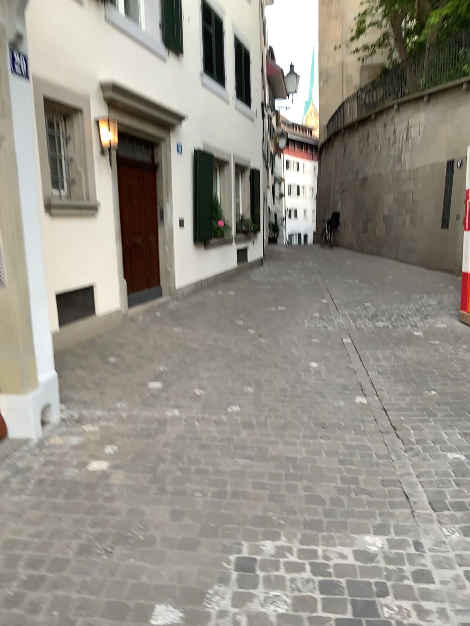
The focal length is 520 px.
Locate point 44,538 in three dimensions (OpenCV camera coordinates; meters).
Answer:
(-0.88, 1.04, 2.38)

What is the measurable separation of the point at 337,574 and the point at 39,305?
2.43 metres

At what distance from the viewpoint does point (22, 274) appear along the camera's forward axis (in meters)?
3.28

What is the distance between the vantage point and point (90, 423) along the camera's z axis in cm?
362

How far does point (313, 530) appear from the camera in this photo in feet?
7.99

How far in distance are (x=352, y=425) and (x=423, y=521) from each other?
114cm

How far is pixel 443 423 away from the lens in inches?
142

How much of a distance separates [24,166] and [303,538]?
265 centimetres

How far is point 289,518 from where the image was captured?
2.53 m

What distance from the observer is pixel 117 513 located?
2566 millimetres

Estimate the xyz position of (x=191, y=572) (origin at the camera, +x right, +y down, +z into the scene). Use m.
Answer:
(-0.19, 1.08, 2.17)

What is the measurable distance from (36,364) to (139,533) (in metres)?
1.51

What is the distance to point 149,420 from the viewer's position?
144 inches

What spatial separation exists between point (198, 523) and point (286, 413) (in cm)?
147

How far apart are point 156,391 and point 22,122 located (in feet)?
7.22

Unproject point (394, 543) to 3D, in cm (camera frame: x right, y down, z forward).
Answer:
(71, 104, 235)

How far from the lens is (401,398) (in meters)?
4.09

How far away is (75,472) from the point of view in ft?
9.68
